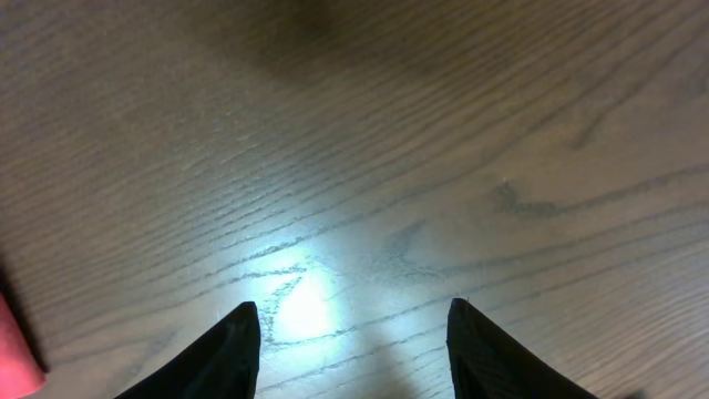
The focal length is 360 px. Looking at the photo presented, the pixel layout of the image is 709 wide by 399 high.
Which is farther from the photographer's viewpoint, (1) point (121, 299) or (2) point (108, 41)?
(1) point (121, 299)

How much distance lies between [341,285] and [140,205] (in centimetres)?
12.0

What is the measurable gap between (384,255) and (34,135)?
19.2cm

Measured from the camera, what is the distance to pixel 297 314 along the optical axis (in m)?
0.219

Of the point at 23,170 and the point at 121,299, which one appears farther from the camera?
the point at 121,299

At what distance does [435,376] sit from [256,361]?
0.189 meters

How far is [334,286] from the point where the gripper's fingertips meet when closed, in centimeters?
12.3

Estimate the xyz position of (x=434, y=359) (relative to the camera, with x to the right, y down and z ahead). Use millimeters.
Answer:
(56, 108, 238)

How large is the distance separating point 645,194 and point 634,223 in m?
0.019

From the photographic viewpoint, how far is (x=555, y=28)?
0.611 feet

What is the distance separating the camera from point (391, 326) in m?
0.227

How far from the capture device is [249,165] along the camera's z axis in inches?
7.53

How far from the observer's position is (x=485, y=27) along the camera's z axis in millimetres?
183

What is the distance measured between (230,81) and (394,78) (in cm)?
8.3

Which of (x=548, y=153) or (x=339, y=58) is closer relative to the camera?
(x=339, y=58)

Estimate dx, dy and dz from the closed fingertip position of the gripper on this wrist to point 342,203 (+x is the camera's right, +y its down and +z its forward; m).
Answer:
(-0.004, -0.032, 0.107)

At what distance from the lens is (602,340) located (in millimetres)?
248

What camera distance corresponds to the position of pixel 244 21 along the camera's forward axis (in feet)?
0.564

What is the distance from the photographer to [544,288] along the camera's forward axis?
0.757 ft

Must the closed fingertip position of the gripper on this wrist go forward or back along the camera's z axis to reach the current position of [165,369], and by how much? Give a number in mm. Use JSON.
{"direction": "back", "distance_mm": 34}

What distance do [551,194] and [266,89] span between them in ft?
0.568

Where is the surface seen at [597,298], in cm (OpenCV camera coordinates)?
(16.4, 6.7, 23.7)

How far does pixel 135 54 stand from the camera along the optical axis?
0.562 ft

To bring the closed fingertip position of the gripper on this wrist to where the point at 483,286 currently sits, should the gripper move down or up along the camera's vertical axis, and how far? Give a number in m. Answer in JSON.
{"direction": "down", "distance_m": 0.021}

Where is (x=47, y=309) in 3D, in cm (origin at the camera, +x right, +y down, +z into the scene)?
(-17.3, 6.4, 20.2)
